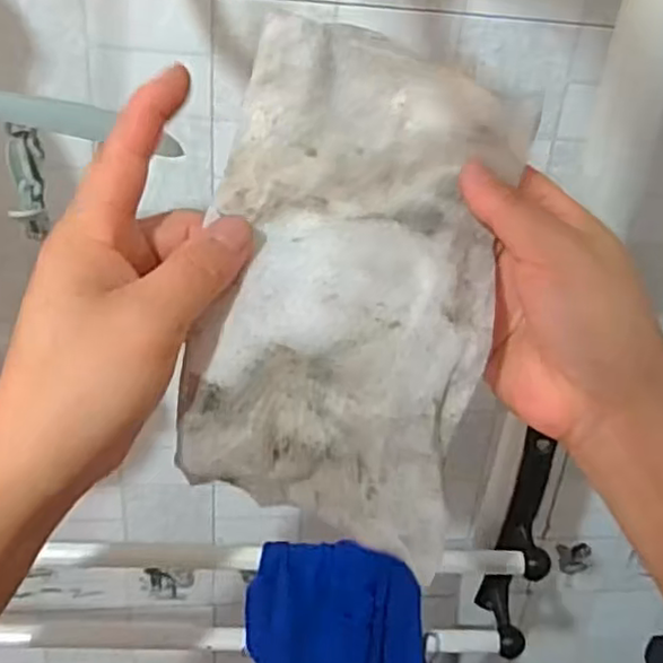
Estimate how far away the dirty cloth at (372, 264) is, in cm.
29.0
